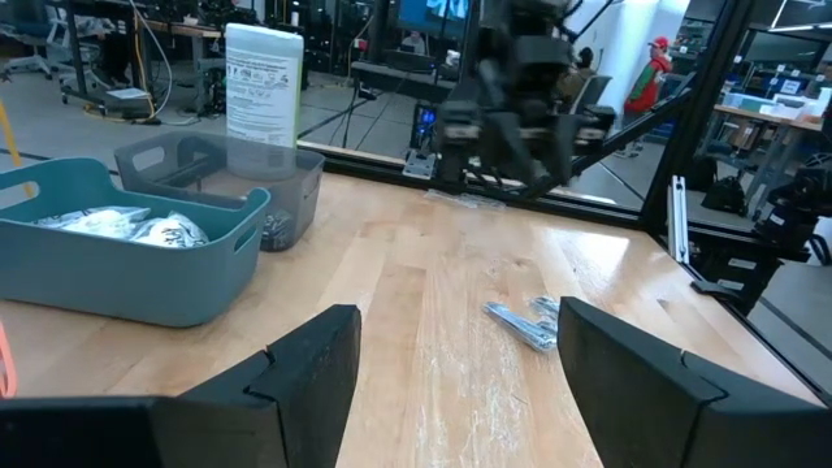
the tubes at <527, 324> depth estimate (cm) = 39
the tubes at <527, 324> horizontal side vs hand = right
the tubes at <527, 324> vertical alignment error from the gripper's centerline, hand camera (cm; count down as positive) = +15
